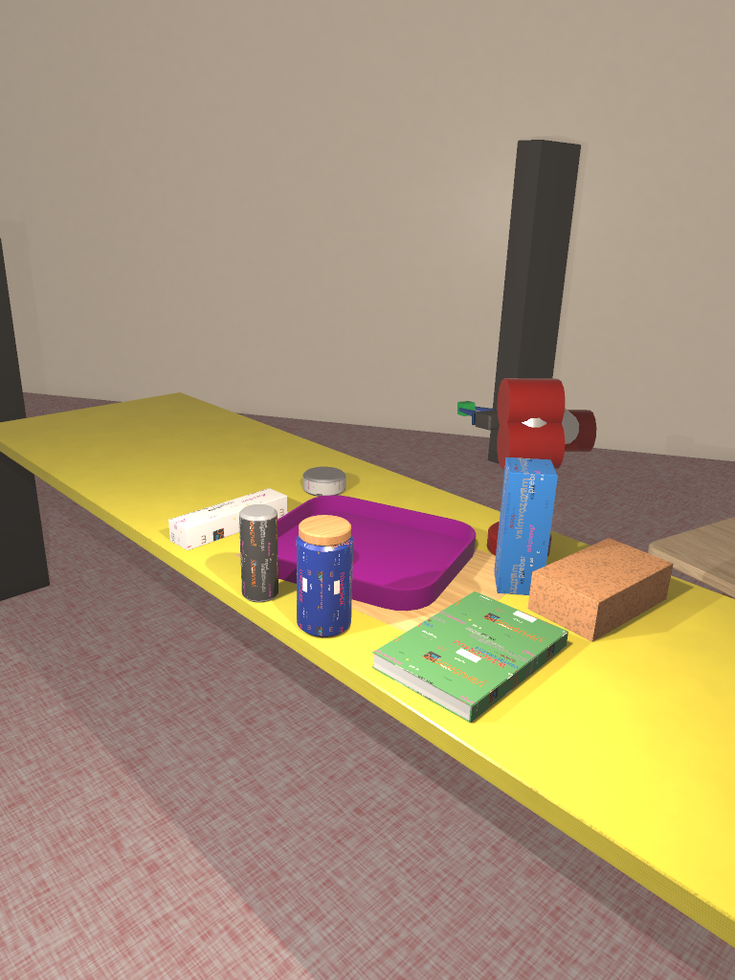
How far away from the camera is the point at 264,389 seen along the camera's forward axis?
4559 millimetres

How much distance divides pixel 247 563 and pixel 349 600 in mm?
162

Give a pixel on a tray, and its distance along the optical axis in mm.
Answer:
(387, 549), 1240 mm

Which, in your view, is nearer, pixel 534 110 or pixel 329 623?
pixel 329 623

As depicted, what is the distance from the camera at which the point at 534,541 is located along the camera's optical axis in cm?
108.4

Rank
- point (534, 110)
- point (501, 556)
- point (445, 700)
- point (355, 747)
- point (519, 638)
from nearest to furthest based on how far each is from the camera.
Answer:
point (445, 700) → point (519, 638) → point (501, 556) → point (355, 747) → point (534, 110)

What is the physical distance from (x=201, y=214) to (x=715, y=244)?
2754mm

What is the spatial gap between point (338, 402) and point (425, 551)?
331.1 centimetres

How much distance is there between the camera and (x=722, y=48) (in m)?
3.438

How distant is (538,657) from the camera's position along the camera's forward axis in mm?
934

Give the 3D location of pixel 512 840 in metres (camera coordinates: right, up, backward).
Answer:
(0.312, -0.755, -1.613)

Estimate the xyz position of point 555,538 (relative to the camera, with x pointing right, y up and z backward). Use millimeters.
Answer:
(329, -85, -1311)

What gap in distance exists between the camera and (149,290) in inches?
177.51

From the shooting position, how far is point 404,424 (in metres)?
4.430

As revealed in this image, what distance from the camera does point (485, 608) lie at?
3.390 ft

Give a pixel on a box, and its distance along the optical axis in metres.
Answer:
(599,588), 1.019 metres

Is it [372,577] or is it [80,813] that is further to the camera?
[80,813]

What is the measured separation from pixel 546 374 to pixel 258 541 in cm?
311.5

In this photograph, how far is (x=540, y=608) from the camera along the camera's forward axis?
1062mm
